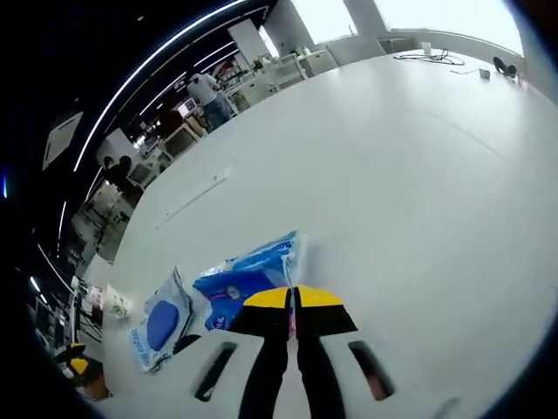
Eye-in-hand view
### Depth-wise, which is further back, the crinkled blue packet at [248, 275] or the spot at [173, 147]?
spot at [173, 147]

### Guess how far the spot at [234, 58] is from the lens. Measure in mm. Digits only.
4272

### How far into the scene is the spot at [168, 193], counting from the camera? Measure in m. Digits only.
0.59

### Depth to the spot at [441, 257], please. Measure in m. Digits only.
0.13

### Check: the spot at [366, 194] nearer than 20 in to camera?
yes

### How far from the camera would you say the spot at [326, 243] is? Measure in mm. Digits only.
202

